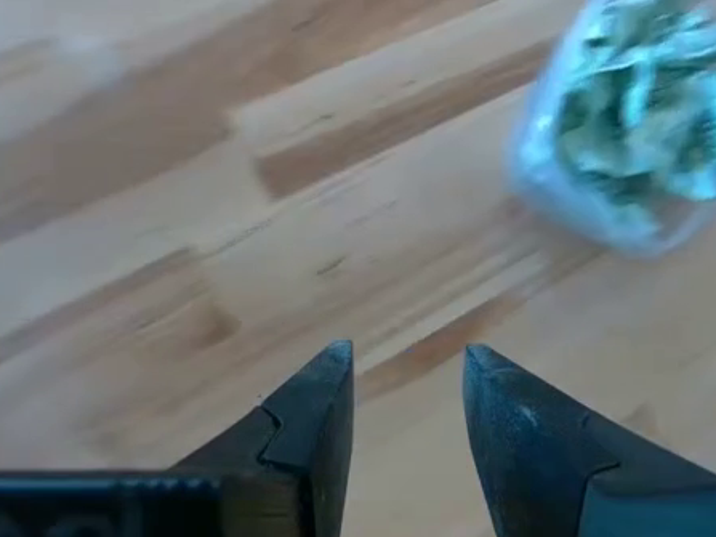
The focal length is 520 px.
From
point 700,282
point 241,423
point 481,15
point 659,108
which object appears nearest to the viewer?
point 241,423

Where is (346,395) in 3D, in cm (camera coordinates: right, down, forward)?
(-0.2, 2.2, 8.9)

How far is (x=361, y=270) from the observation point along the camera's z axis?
243mm

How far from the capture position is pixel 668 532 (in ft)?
0.15

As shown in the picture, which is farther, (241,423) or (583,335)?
(583,335)

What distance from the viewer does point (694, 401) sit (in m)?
0.29

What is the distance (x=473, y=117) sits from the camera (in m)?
0.26

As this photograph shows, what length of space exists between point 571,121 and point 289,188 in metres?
0.13

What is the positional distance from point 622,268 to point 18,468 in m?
0.30

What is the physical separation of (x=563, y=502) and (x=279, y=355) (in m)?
0.18

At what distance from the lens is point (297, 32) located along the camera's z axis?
237 millimetres

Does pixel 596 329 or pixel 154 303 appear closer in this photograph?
pixel 154 303

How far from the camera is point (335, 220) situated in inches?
9.47

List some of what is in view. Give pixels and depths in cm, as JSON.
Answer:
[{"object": "bin", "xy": [644, 124], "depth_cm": 22.2}]

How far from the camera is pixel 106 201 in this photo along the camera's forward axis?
0.22 m

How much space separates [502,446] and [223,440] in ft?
0.15

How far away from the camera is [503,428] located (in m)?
0.08

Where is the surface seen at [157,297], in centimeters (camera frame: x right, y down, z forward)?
(-8.5, 1.2, 22.2)
